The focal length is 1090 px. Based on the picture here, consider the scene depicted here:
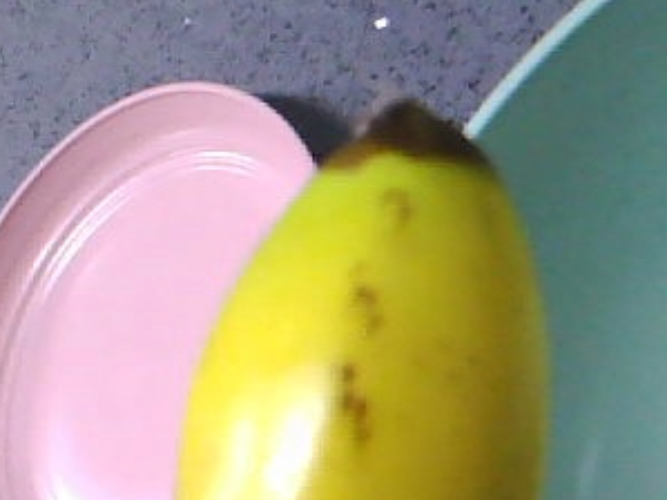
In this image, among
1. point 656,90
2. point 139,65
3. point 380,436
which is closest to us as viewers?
point 380,436

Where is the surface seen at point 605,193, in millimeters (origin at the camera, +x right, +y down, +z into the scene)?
(55, -11, 224)

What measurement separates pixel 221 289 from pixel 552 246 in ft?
0.52

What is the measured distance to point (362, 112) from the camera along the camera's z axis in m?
0.36

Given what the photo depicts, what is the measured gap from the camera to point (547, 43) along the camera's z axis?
0.20 meters

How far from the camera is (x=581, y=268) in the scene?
22.9 cm

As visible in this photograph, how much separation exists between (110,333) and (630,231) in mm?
216

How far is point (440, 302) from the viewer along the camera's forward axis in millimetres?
87

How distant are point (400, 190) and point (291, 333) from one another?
1.5cm

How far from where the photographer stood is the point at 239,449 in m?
0.09

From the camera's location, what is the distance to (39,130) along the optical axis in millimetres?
474

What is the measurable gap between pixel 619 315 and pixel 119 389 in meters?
0.20

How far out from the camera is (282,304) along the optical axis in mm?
89

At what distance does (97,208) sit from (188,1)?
0.09m

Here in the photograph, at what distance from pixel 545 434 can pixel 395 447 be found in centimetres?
1.8

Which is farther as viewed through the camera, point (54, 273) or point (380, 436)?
point (54, 273)

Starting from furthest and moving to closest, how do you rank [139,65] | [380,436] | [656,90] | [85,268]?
[139,65] → [85,268] → [656,90] → [380,436]

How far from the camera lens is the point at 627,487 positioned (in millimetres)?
230

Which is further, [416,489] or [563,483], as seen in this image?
[563,483]

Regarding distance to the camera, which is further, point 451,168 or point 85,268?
point 85,268

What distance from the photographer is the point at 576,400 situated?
0.23 meters

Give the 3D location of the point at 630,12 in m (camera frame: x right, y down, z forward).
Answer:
(0.053, -0.042, 0.202)

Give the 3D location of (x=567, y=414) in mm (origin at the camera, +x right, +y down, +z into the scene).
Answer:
(49, 35, 231)
